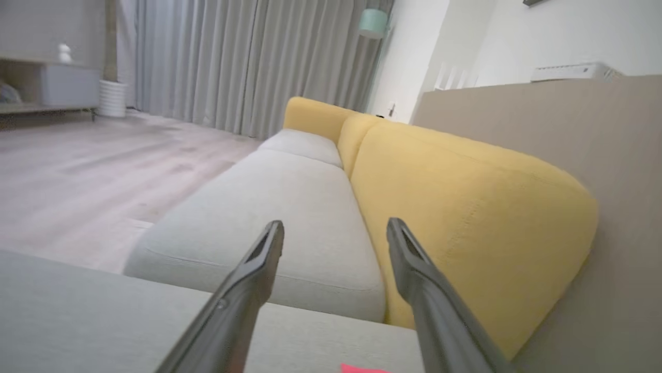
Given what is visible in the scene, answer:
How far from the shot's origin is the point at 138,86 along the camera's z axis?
10.246ft

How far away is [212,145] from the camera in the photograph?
2585 millimetres

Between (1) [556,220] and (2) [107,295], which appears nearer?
(2) [107,295]

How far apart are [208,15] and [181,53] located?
0.551 m

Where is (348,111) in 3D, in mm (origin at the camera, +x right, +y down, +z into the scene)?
(171, -966, 2582)

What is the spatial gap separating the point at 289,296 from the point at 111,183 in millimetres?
1423

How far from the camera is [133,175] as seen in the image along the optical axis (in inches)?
59.38

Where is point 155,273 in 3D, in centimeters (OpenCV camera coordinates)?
(-33.8, 12.8, 48.6)

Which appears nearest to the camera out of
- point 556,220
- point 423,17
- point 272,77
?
point 556,220

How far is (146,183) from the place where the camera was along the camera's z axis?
1.461 metres

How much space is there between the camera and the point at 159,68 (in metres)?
3.074

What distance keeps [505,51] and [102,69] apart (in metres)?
3.485

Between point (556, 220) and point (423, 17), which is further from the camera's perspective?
point (423, 17)

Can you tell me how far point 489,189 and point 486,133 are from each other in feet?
1.827

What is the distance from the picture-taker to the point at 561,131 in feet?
1.954

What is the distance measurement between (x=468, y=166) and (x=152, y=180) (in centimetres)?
167.7

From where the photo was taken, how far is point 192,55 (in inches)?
120.03

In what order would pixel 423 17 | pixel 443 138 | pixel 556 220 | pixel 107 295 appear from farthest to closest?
pixel 423 17 > pixel 443 138 > pixel 556 220 > pixel 107 295

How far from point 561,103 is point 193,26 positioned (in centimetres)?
371.1

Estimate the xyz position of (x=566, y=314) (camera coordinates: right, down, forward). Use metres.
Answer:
(0.472, 0.216, 0.496)

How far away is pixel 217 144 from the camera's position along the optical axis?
2.639 m

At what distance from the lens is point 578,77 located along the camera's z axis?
0.588 m

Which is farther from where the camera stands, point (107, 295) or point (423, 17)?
point (423, 17)
